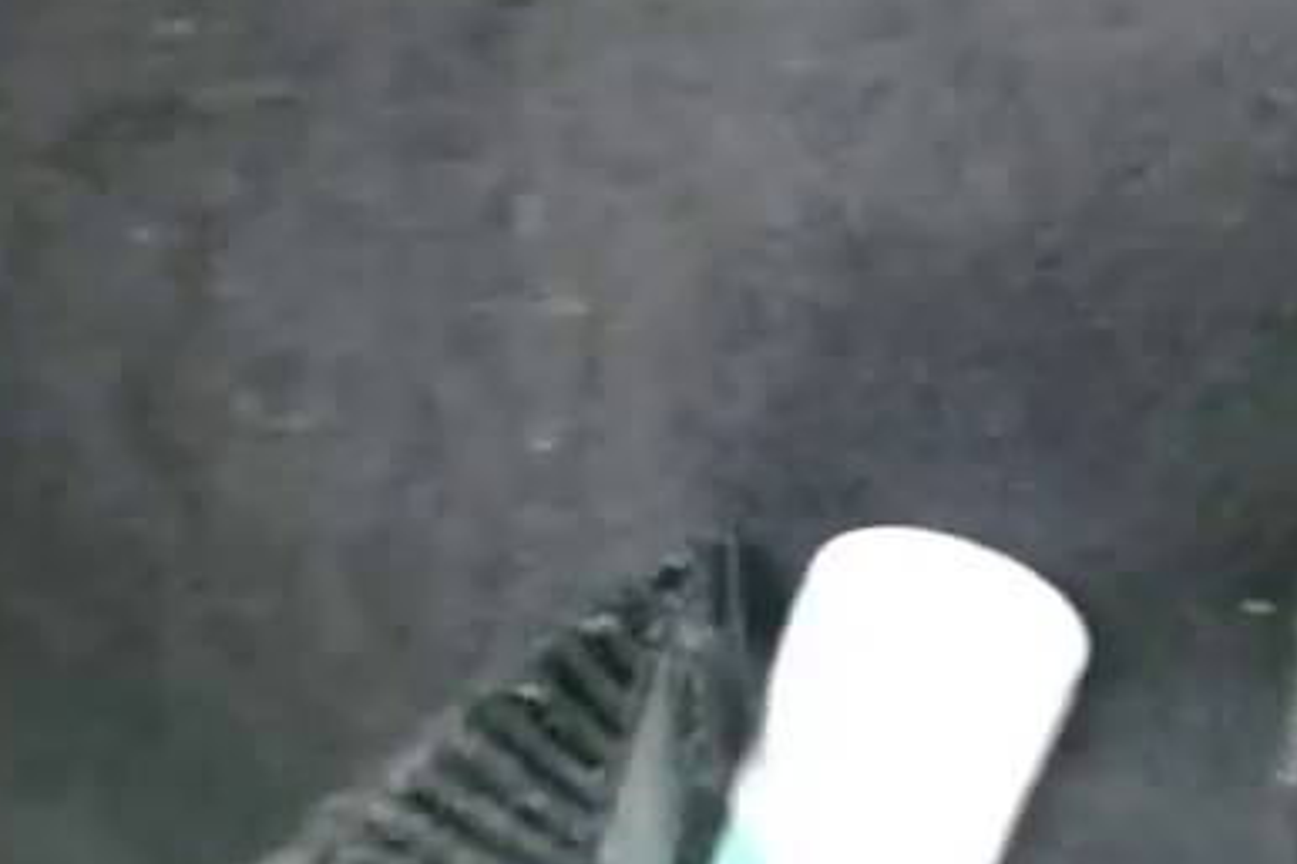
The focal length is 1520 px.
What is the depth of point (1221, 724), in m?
0.12
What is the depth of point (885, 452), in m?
0.12
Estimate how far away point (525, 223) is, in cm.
11.1
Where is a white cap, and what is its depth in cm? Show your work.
Pixel: (929, 660)
Edges: (774, 672), (1033, 776)
Apparent size = √((1033 - 774)² + (776 - 672)²) = 279 px
True size ≈ 2.2 cm
Distance = focal length × true size / apparent size = 1520 × 2.2 / 279 = 12.0 cm
